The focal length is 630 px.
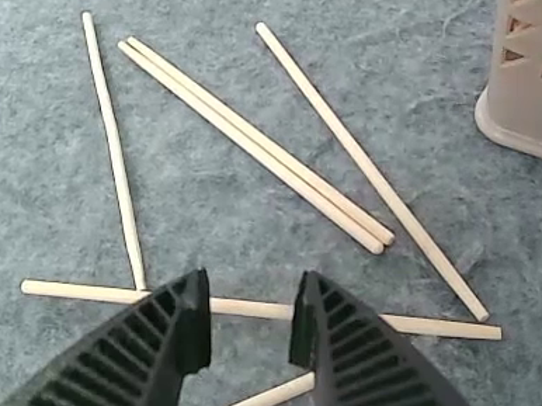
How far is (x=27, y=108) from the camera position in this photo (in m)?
0.348

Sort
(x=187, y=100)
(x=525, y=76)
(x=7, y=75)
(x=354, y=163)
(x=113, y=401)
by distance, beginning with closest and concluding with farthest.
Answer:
(x=113, y=401), (x=525, y=76), (x=354, y=163), (x=187, y=100), (x=7, y=75)

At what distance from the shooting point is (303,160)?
0.966 feet

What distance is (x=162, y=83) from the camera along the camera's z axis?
33.9 centimetres

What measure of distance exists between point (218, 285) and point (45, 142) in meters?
0.133

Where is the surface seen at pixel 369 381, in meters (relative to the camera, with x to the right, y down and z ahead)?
(0.015, 0.027, 0.099)

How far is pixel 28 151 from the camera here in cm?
33.0

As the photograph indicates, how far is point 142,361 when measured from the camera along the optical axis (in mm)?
105

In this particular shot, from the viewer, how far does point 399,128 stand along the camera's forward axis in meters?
0.295

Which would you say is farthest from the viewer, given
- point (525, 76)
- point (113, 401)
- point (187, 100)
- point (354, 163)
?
point (187, 100)

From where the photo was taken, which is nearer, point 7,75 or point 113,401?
point 113,401

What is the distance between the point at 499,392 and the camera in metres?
0.228

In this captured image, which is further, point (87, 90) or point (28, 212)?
point (87, 90)

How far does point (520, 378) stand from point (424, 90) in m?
0.138

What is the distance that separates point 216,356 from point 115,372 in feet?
0.518

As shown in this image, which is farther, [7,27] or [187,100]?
[7,27]

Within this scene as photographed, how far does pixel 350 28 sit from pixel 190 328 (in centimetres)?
25.2

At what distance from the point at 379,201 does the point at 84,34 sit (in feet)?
0.692

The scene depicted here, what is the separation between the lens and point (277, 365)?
9.69 inches

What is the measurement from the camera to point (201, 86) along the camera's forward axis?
0.332 metres

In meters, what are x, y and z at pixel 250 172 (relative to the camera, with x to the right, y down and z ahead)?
(-0.010, -0.015, 0.297)

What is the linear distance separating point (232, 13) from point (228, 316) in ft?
0.606

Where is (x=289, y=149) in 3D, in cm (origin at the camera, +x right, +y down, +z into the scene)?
(0.9, -2.5, 29.9)
